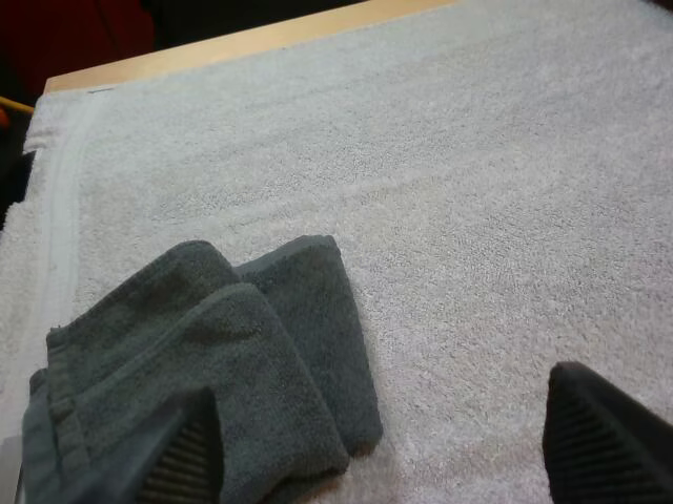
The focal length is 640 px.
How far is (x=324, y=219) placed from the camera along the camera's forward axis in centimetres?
37.6

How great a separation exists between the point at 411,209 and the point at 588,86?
0.153m

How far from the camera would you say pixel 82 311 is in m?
0.358

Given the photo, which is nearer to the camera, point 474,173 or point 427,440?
point 427,440

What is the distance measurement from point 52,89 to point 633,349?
0.488 meters

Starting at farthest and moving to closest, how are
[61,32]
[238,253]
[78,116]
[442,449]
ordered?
[61,32] → [78,116] → [238,253] → [442,449]

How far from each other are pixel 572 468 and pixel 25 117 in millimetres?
553

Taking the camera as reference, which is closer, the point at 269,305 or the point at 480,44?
the point at 269,305

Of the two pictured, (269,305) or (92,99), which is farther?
(92,99)

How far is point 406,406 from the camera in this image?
28.4 centimetres

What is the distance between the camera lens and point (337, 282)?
0.313 metres

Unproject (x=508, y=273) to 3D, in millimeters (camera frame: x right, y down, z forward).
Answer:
(81, 5, 326)

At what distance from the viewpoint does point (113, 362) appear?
0.305 m

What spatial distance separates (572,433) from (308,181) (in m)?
0.323

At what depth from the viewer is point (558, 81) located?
42.8 cm

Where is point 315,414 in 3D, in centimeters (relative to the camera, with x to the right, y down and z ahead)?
(-1.3, 6.2, 26.3)

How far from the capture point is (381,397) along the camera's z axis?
289 mm

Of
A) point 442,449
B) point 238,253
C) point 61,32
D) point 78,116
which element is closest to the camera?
point 442,449

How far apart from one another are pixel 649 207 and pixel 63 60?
0.810m

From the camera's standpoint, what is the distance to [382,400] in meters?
0.288

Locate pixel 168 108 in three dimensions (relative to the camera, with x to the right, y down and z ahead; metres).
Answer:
(-0.136, -0.117, 0.487)

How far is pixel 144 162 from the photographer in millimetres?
445

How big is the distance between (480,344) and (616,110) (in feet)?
0.637
